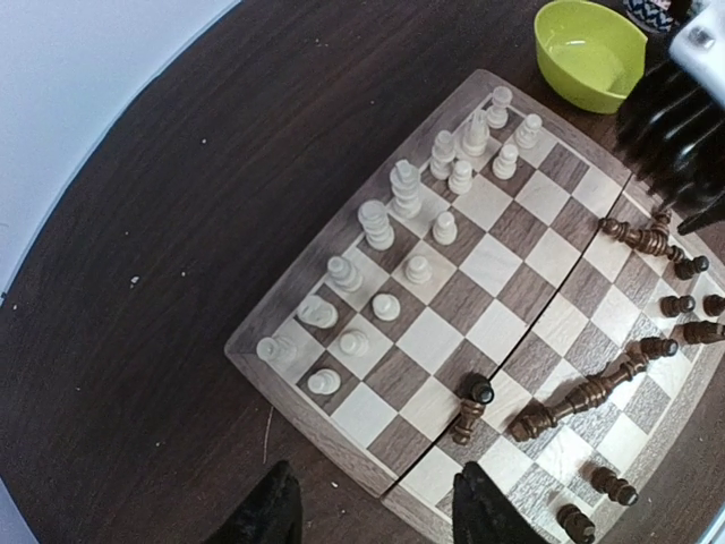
Operator: Figure out whether the spot at pixel x=338, y=151 or the spot at pixel x=491, y=438 is nearer the camera.
Robot: Should be the spot at pixel x=491, y=438.
Operator: What distance separates the spot at pixel x=364, y=252 from the camera?
Robot: Its depth is about 9.6 inches.
Operator: Distance of the spot at pixel x=297, y=235 from the lens?
Robot: Maybe 11.0 inches.
Operator: Distance between the spot at pixel x=364, y=252 and the spot at pixel x=491, y=438 please
Robot: Roughly 5.6 inches.
Operator: distance from camera to the spot at pixel x=112, y=189?
Robot: The depth is 12.4 inches.
Operator: Estimate depth: the spot at pixel x=65, y=226.
Robot: 12.5 inches.
Operator: How far into the scene is the spot at pixel x=332, y=24, counting from the camera?
Robot: Around 12.5 inches.
Operator: how far away is the spot at pixel x=338, y=151 from the spot at pixel x=65, y=226
Robot: About 12.2 inches.
